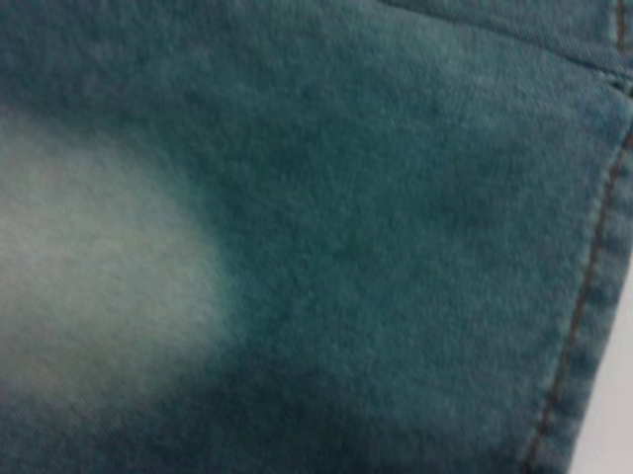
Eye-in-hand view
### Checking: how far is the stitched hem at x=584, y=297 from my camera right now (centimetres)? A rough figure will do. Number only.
20

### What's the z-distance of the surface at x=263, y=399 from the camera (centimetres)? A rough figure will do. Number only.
19

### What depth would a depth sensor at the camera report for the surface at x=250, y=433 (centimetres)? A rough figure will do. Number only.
19

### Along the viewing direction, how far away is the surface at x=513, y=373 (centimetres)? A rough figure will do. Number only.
20

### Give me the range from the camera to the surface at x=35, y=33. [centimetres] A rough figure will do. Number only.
20

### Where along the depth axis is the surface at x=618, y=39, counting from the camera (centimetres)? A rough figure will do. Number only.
22

